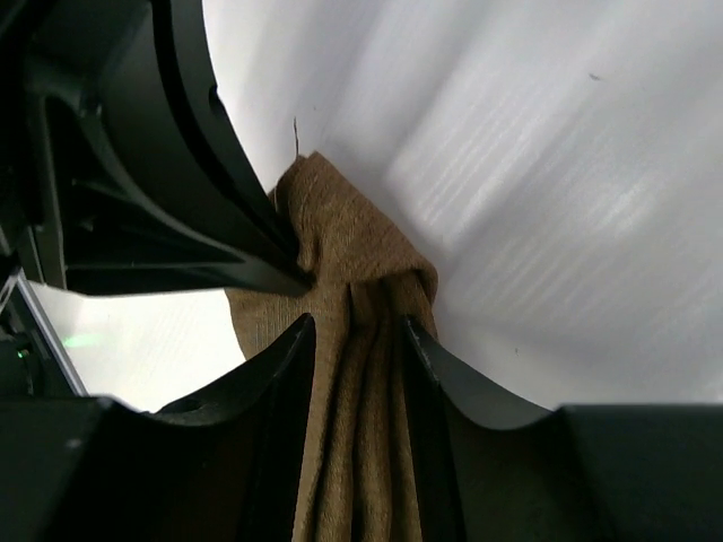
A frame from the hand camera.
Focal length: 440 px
what's the real distance the spot at pixel (599, 311) to the spot at pixel (599, 277)
Use cm. Format: JSON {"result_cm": 1.0}
how about the spot at pixel (14, 248), is it farther than 20 cm from the camera
Format: JSON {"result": false}
From the camera's point of view, which is nearer: the spot at pixel (599, 311) or the spot at pixel (192, 24)? Format: JSON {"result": "spot at pixel (192, 24)"}
Depth reading at the spot at pixel (585, 512) (cm)? Format: JSON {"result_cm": 3.3}
